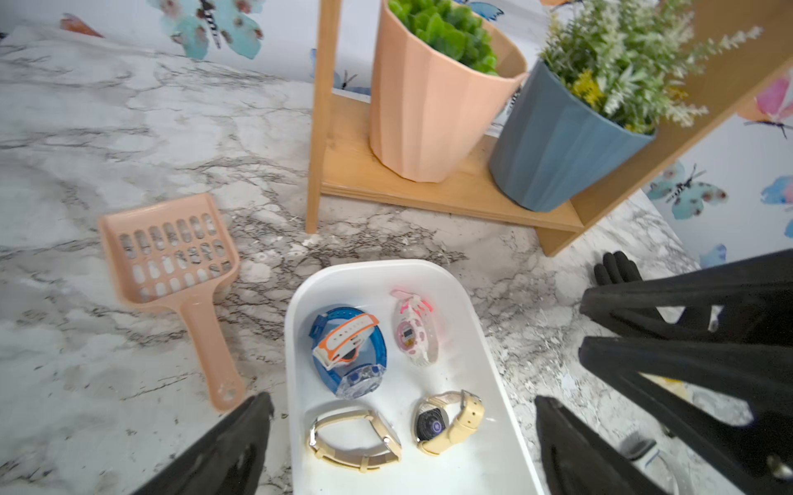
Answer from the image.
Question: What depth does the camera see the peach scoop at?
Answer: Estimated at 10.2 inches.

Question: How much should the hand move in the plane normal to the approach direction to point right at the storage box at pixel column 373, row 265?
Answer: Move 0.9 inches left and 1.4 inches down.

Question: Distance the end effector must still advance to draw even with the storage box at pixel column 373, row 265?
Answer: 6.1 inches or so.

